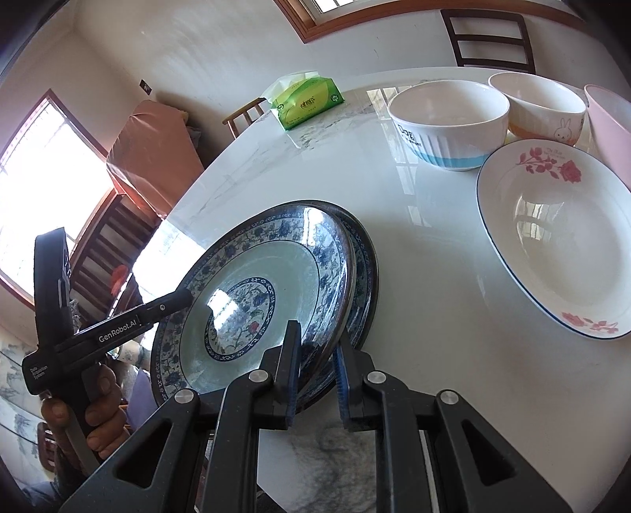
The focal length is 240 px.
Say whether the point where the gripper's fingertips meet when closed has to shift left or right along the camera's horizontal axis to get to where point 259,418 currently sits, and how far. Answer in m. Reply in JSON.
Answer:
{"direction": "left", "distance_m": 0.018}

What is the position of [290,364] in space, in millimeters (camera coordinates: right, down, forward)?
(-9, 36, 87)

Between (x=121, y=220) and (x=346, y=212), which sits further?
(x=121, y=220)

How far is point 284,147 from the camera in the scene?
14.79 inches

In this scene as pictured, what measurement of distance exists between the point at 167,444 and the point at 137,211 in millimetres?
2855

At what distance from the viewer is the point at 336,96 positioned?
0.376 meters

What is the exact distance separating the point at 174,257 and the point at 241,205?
155 millimetres

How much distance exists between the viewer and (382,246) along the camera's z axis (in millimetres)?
180

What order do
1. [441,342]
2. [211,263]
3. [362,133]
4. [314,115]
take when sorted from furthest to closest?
1. [314,115]
2. [362,133]
3. [211,263]
4. [441,342]

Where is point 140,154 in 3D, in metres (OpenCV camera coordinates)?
(-1.505, -0.980, 1.527)

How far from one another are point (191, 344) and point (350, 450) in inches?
6.30

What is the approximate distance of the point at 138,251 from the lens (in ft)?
7.111

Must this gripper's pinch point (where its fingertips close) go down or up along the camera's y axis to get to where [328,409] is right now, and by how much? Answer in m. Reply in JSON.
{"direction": "down", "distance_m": 0.052}

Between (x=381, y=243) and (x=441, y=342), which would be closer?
(x=441, y=342)

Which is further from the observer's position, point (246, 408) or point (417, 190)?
point (417, 190)

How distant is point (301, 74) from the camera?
358 millimetres

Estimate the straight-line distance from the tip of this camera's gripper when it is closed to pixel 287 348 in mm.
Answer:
35

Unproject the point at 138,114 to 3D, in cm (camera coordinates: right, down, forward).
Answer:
(-163.1, -142.2, 146.3)

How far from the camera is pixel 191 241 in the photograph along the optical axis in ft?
1.166

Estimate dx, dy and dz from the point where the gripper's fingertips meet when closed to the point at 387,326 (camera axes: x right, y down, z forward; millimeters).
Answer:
(45, 0, 18)

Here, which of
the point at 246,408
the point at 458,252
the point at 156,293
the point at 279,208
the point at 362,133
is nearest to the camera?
the point at 246,408

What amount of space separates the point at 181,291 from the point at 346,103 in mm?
421

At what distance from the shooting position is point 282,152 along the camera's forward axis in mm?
367

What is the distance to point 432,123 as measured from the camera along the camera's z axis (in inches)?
7.75

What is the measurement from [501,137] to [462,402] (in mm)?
188

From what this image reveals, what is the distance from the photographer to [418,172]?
0.665ft

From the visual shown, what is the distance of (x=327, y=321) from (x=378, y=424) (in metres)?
0.062
